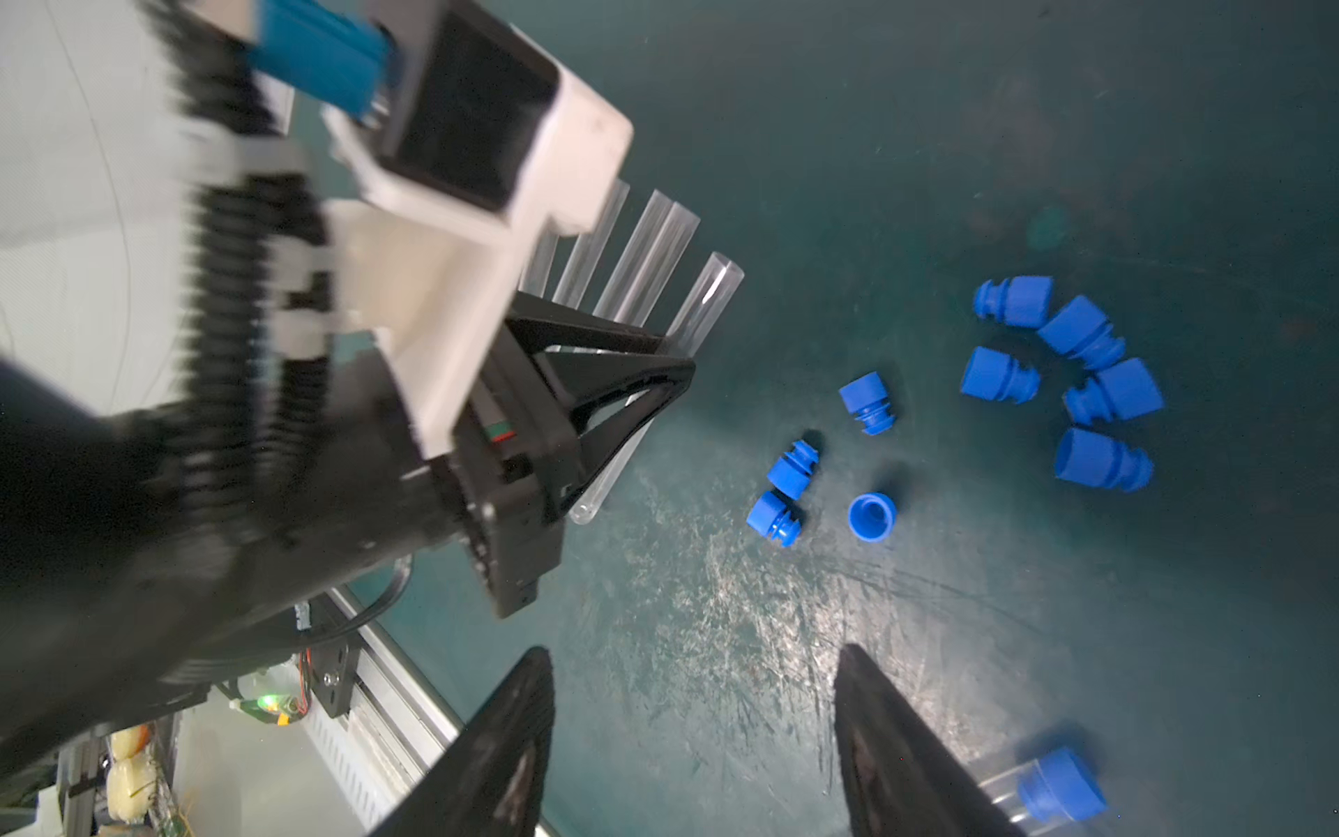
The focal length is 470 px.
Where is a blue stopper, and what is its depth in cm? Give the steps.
Pixel: (1095, 460)
Edges: (1098, 487), (1110, 439)
Span in the image = √((1110 - 1098)² + (487 - 439)²) = 49 px
Real span ≈ 1.4 cm
Depth = focal length · real span / span in the image = 470 · 1.4 / 49 = 13.4 cm
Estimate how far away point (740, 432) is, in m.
0.223
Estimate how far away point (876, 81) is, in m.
0.201
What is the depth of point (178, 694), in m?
0.133
